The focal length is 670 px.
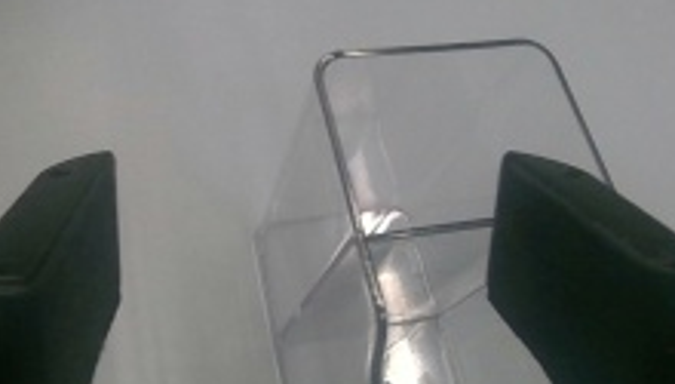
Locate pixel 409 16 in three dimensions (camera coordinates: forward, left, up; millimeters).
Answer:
(307, -32, 79)

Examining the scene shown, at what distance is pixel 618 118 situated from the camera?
1.022 feet

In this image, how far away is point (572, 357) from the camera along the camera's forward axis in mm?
93

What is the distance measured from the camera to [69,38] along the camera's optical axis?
0.840ft

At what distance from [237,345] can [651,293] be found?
164mm

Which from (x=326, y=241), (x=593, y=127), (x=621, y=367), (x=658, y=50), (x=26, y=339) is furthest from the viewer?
(x=658, y=50)

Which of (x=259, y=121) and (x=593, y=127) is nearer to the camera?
(x=259, y=121)

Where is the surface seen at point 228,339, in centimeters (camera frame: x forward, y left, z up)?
(22.4, 3.7, -4.9)

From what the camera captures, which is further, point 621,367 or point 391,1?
point 391,1

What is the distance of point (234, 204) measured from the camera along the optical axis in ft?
0.804

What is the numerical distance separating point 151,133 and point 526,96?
0.452ft

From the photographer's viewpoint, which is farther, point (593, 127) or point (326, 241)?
point (593, 127)

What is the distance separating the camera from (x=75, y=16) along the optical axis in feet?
0.857

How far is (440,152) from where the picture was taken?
212 millimetres

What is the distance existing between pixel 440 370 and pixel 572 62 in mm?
160

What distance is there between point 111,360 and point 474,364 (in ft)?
0.405

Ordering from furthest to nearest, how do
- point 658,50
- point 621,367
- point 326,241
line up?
point 658,50 > point 326,241 > point 621,367

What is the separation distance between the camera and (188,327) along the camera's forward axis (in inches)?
8.73

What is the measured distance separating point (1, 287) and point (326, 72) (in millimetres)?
106

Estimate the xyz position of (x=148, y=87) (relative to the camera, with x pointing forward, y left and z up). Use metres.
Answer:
(0.256, 0.075, 0.041)

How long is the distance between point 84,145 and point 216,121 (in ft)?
0.170

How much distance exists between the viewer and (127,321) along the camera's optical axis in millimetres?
217

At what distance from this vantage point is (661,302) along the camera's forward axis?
3.11 inches
